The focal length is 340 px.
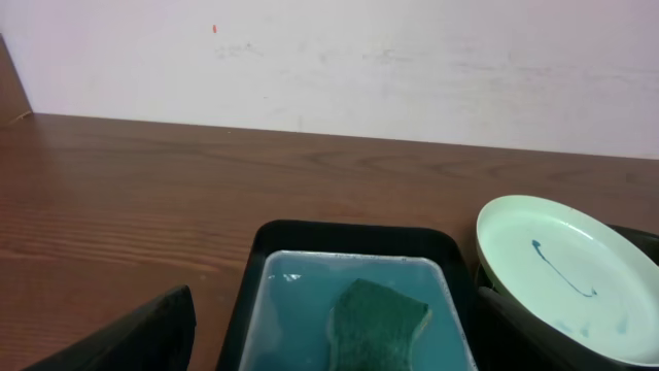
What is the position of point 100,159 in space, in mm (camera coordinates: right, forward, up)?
(-344, 492, 40)

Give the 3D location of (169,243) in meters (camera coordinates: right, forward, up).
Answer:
(-0.169, 0.346, -0.060)

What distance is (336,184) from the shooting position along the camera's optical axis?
0.473 metres

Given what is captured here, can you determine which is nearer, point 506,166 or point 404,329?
point 404,329

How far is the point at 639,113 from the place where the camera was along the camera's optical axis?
1.921 ft

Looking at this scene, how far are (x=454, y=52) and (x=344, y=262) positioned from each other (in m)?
0.403

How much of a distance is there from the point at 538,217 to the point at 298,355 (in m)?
0.308

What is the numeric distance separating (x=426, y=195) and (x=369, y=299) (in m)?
0.237

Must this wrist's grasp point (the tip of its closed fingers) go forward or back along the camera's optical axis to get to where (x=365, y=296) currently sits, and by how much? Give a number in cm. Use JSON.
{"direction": "forward", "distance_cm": 17.3}

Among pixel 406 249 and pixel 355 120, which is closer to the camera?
pixel 406 249

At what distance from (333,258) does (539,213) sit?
0.245 m

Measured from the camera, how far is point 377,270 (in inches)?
12.76

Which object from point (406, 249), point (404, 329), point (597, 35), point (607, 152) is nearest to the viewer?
point (404, 329)

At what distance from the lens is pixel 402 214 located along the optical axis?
1.380 ft

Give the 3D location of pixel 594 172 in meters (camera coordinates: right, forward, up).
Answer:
(0.447, 0.563, 0.024)

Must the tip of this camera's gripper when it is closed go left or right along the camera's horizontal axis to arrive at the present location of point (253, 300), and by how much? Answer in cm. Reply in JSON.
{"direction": "left", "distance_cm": 6.5}

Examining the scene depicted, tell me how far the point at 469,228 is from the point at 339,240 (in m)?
0.172

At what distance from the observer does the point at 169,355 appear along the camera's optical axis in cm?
8.3

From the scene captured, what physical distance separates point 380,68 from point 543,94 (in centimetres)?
28.6

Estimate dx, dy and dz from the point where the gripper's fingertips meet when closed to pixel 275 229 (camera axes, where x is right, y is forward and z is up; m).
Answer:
(-0.054, 0.229, -0.008)

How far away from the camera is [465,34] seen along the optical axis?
0.524 meters

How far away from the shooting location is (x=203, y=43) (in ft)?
1.798

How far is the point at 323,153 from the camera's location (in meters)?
0.557

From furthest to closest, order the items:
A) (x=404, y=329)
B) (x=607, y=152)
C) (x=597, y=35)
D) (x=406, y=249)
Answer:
(x=607, y=152) → (x=597, y=35) → (x=406, y=249) → (x=404, y=329)

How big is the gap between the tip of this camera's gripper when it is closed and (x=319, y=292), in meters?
0.210

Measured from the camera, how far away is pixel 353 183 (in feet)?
1.572

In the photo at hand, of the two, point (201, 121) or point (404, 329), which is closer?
point (404, 329)
